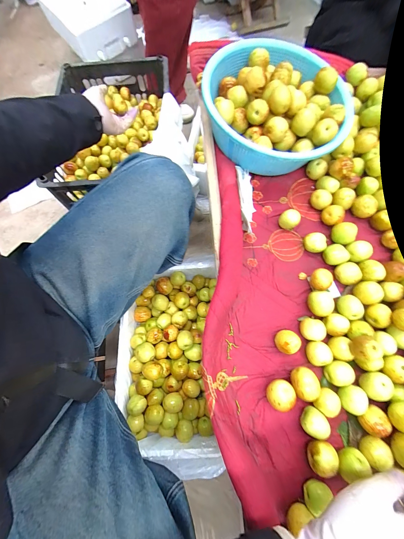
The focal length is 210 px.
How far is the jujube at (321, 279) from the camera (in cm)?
35.6
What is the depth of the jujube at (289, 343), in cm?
33.6
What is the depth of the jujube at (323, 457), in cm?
28.9
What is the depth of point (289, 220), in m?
0.373
